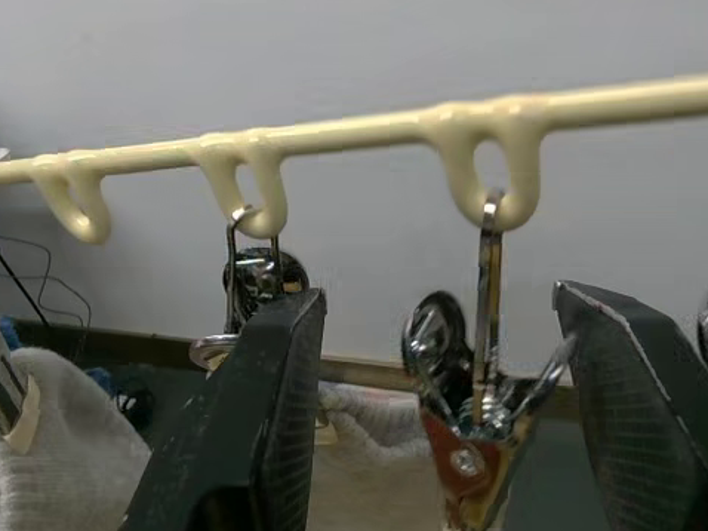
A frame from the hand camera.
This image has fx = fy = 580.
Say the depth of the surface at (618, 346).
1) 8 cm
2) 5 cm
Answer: 1) 8 cm
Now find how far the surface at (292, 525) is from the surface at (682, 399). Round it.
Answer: 5 cm
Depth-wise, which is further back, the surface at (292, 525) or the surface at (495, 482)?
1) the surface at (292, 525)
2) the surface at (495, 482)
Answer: 2) the surface at (495, 482)
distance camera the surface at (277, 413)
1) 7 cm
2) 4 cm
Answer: 1) 7 cm
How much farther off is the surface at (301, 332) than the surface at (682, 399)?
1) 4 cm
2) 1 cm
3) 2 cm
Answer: 3) 2 cm
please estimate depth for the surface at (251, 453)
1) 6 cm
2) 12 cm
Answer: 1) 6 cm
